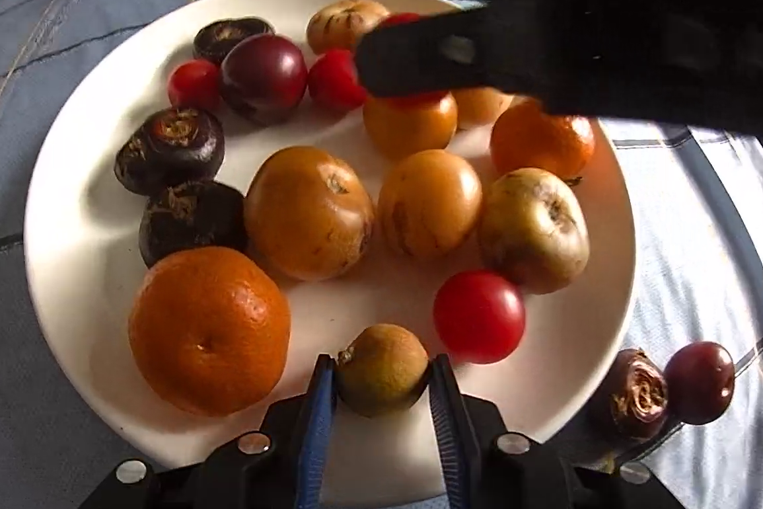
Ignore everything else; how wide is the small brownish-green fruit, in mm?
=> 29 mm
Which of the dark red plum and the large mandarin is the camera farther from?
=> the dark red plum
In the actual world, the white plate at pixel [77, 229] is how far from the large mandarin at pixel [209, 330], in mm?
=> 89 mm
